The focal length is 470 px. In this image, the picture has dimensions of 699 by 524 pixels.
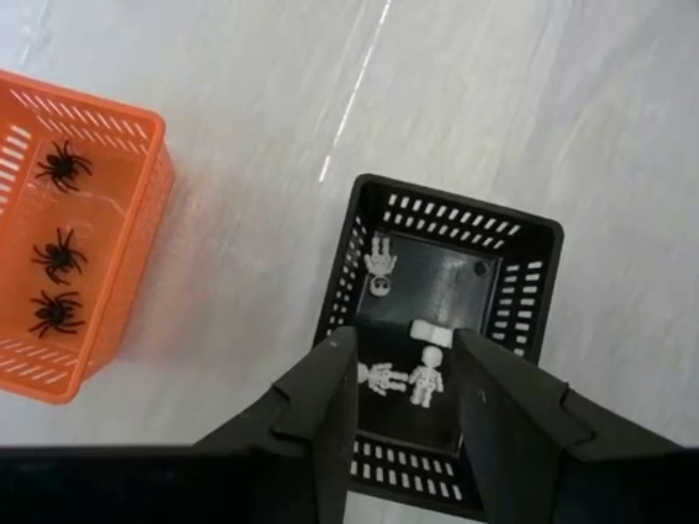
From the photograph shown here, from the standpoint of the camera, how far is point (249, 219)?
0.969 feet

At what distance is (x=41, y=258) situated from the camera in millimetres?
288

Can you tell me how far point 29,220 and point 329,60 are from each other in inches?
8.29

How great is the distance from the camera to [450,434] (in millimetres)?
273

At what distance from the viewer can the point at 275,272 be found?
11.49 inches

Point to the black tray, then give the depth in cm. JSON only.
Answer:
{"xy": [532, 297], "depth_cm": 24.6}

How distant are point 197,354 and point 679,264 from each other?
1.007 feet

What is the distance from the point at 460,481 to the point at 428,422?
36mm

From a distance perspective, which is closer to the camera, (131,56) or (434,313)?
(434,313)

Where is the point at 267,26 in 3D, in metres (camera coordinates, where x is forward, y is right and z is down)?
(0.310, -0.054, -0.154)

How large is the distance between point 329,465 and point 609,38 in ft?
1.146

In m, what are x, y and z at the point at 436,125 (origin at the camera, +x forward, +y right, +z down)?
(0.302, 0.056, -0.087)

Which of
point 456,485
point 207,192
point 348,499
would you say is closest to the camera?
point 456,485

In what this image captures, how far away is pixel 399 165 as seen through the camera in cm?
29.9

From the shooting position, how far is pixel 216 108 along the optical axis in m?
0.303

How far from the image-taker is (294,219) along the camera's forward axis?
11.63 inches

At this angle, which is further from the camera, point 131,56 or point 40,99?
point 131,56

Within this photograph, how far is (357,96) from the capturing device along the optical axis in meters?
0.304
